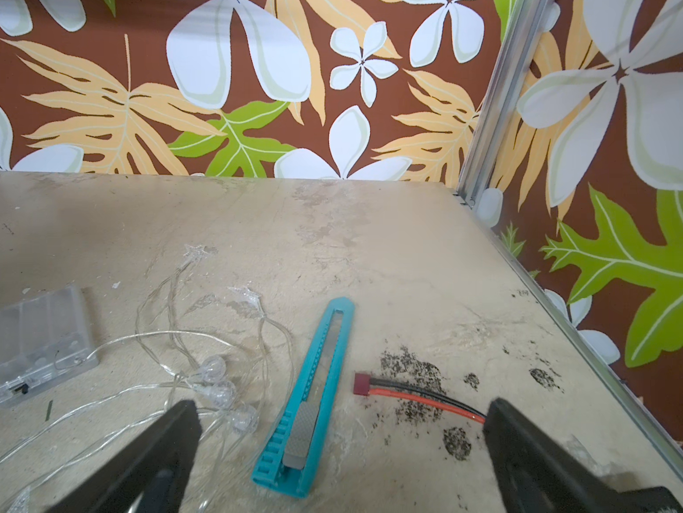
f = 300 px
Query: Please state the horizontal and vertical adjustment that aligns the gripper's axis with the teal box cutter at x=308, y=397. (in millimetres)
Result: Left by 23 millimetres, down by 87 millimetres.
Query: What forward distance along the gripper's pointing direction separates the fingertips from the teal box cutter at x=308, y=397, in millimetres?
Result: Around 76 millimetres.
